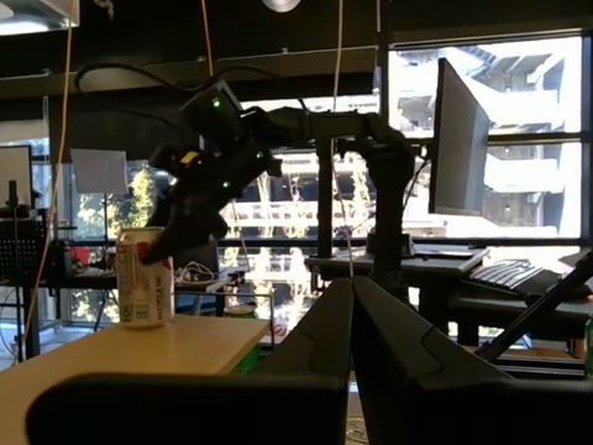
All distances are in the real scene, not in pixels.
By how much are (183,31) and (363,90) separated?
1582mm

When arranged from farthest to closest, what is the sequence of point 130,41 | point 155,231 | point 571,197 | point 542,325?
point 130,41 → point 571,197 → point 542,325 → point 155,231

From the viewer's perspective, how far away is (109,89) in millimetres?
3433

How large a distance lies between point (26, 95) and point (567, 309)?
421.8 cm

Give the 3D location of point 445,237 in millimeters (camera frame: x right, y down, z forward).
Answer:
(1167, 121, 3115)

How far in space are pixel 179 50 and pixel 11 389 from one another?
3471 mm

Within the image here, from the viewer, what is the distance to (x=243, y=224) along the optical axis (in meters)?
3.325

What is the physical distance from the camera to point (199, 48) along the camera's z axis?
3.305m

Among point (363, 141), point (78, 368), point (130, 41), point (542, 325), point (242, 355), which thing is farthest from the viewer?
point (130, 41)

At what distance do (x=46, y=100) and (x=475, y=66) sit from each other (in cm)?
361.6

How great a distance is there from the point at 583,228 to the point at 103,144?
3949mm

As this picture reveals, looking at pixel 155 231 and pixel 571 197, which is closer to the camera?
pixel 155 231

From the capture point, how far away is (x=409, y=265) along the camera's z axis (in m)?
1.131

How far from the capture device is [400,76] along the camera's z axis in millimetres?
3137

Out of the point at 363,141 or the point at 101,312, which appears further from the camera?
the point at 101,312

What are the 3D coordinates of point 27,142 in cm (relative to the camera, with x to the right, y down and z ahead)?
(-239.9, -71.2, 357.0)

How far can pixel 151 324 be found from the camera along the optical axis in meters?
0.487

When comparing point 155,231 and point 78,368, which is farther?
point 155,231

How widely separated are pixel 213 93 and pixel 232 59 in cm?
303.5

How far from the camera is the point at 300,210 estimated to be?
3243 millimetres

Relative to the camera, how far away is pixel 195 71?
330.0 centimetres

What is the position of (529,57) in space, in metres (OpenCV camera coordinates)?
(1.753, -1.241, 2.974)

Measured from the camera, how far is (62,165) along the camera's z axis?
3486 millimetres
